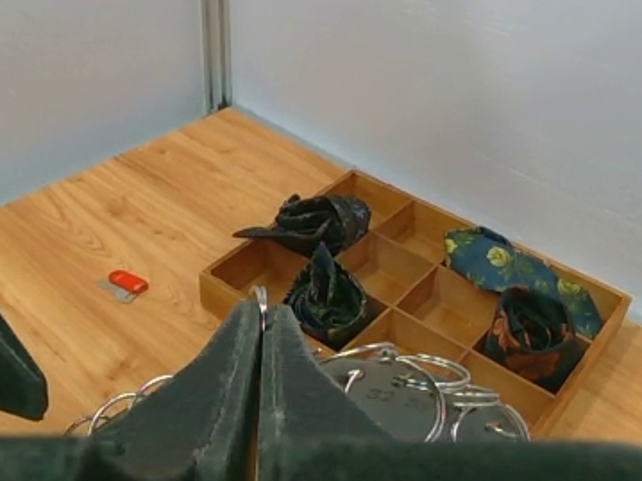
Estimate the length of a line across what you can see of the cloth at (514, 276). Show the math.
Real span ≈ 17.6 cm
Opposite edges: (446, 234), (600, 329)
Span in pixels = √((600 - 446)² + (329 - 234)²) = 181 px
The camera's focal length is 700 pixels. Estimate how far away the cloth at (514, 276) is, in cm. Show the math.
Depth = focal length · real span / span in pixels = 700 · 17.6 / 181 = 68.1 cm
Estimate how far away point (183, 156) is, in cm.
96.3
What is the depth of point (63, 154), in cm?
96.2
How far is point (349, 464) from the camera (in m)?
0.033
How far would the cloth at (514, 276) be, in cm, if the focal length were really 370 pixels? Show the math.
Depth = focal length · real span / span in pixels = 370 · 17.6 / 181 = 36.0 cm
